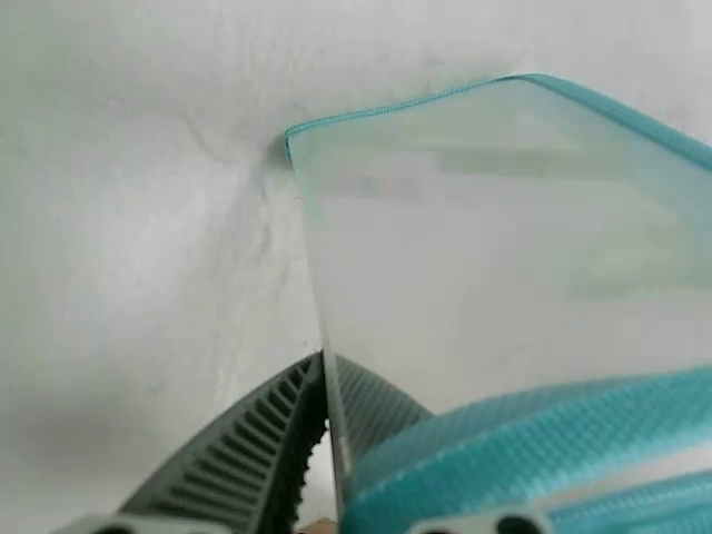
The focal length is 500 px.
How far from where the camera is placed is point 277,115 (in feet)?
0.79

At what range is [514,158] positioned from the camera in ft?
0.65

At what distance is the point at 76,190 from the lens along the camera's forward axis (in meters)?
0.25

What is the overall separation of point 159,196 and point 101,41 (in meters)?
0.07

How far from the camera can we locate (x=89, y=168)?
24.8 cm

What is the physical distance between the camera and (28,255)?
0.844 feet

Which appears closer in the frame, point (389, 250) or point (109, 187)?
point (389, 250)

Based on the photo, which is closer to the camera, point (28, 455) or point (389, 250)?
point (389, 250)

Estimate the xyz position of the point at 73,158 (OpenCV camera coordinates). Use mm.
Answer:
(-138, -54, 247)

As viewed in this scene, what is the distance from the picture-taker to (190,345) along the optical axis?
26.6 cm

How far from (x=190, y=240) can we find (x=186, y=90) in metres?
0.07

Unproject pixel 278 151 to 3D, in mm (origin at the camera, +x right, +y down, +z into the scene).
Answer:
(-38, -58, 245)

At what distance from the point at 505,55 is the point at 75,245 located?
0.754 ft

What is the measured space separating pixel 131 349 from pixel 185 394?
0.04 m

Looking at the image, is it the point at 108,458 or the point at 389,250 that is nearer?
the point at 389,250

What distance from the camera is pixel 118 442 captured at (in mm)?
279

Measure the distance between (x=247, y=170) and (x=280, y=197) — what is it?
0.02 m

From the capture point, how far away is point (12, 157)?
247 mm

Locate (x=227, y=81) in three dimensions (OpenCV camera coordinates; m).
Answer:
(-0.061, -0.089, 0.238)

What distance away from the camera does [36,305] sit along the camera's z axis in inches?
10.35

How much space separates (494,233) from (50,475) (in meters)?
0.28
